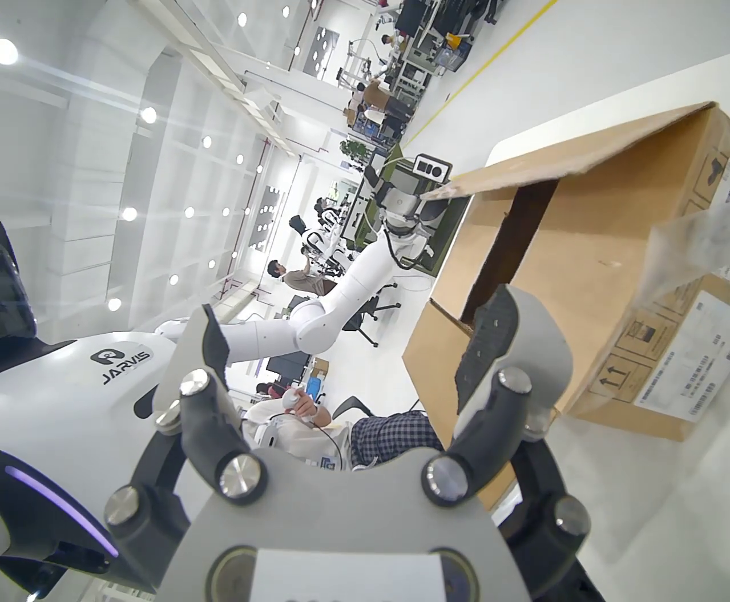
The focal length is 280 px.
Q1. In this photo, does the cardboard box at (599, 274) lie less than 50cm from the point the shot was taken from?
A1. Yes.

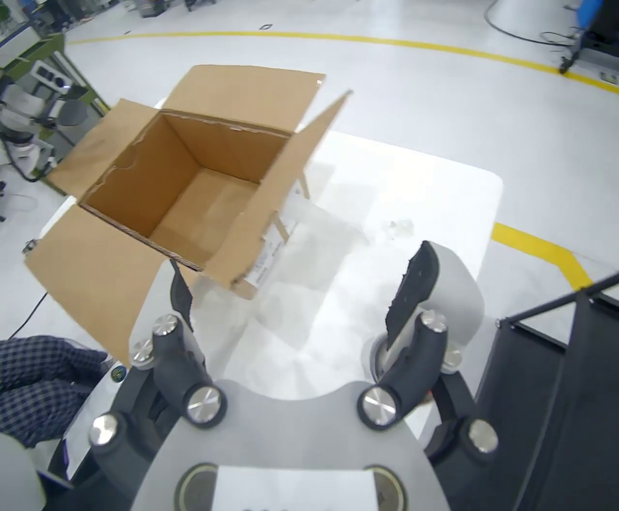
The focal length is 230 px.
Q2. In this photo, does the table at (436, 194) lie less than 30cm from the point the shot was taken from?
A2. No.

